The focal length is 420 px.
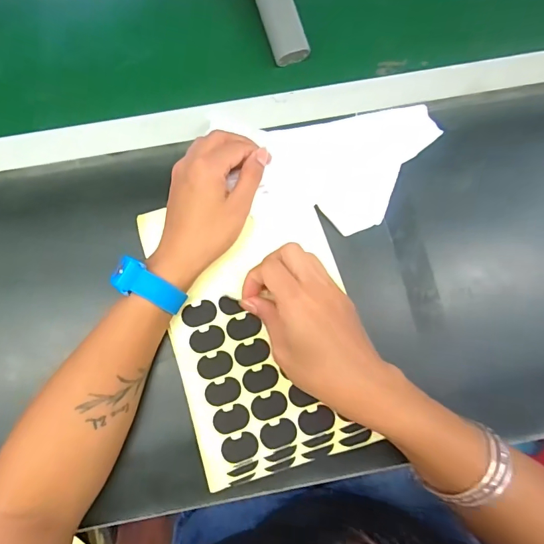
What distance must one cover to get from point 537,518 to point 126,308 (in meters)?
0.320

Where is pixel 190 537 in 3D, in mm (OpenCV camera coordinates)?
(-91, 284, 456)

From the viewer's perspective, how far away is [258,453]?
13.28 inches

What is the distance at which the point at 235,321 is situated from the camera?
349 mm

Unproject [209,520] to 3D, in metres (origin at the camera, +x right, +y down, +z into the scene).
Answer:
(-0.069, 0.260, 0.448)

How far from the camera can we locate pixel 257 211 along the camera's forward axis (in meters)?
0.357

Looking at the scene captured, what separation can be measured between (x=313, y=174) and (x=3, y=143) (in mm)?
282

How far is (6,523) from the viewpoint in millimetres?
245

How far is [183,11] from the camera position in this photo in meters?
0.409

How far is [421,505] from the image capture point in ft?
1.420

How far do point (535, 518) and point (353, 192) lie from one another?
10.60 inches

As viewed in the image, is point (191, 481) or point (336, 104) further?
point (336, 104)

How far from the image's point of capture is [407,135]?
1.309 ft

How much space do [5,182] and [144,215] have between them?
0.125 metres

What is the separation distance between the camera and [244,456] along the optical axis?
0.335 meters

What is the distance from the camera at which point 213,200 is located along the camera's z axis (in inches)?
12.05

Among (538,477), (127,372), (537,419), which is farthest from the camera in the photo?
(537,419)

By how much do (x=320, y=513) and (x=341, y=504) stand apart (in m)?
0.024

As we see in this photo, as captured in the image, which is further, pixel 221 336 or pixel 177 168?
pixel 221 336

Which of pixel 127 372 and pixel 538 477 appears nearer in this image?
pixel 127 372

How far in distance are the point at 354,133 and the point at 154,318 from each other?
0.245 m

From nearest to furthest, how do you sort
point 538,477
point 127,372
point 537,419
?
point 127,372 < point 538,477 < point 537,419

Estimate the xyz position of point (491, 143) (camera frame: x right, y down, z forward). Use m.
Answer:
(0.198, -0.120, 0.404)
